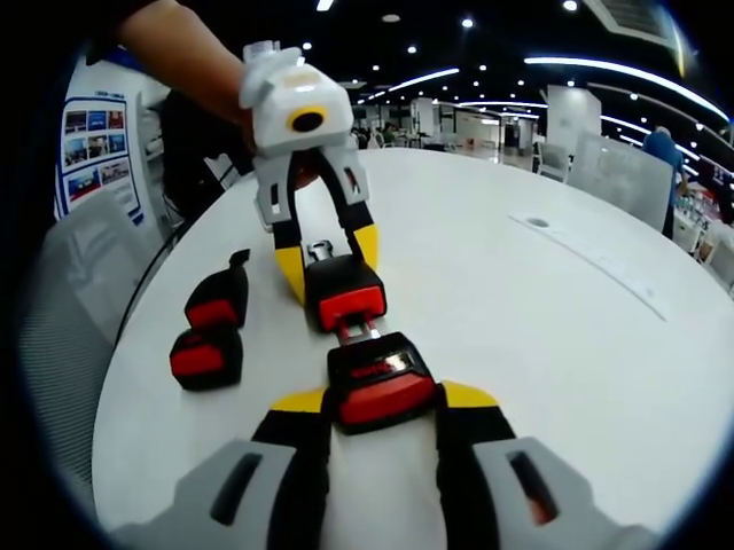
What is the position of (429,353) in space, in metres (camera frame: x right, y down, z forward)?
(0.034, 0.046, 0.146)

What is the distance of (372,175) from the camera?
0.629 metres

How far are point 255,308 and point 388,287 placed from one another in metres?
0.118

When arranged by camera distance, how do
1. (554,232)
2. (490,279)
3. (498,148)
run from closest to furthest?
(490,279) → (554,232) → (498,148)

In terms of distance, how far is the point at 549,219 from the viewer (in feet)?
1.115

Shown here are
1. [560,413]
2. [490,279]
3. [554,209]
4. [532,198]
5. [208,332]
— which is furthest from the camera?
[532,198]

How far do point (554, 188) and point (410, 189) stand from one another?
52.1 centimetres

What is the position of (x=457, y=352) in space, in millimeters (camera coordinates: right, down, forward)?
(52, 46, 145)

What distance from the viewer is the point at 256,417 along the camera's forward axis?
0.111 m

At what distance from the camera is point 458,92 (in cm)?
459.3

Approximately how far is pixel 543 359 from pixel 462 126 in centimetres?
657.1

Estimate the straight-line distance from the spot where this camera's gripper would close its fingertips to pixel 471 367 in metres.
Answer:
0.057

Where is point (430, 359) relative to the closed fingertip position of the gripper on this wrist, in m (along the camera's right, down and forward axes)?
(0.030, -0.013, 0.017)

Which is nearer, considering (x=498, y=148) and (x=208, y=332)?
(x=208, y=332)

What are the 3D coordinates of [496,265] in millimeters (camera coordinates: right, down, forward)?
(123, -17, 226)

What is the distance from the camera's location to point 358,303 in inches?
6.22

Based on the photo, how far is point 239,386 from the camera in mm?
128

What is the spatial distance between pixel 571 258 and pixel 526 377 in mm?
209

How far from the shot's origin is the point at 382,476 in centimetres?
8.6

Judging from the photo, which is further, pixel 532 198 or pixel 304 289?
pixel 532 198

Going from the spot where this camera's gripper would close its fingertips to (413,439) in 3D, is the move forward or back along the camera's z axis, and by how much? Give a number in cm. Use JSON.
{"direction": "back", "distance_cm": 2.4}

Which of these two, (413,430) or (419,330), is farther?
(419,330)

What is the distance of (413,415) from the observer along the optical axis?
0.106 meters

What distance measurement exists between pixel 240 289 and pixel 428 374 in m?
0.160

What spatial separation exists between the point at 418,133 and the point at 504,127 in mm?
2294

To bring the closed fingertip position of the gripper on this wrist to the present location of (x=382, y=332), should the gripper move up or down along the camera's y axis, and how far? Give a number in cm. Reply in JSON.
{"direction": "up", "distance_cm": 2.6}

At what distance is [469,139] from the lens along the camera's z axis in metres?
4.924
